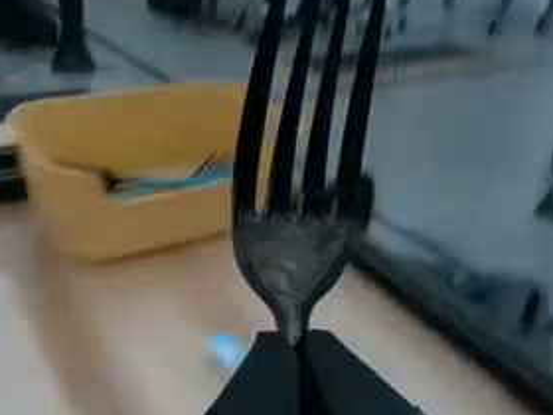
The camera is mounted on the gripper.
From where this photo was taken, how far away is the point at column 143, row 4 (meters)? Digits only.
5.07

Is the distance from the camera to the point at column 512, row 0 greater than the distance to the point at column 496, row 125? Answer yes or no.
Yes.

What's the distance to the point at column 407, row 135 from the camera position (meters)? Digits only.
3.23

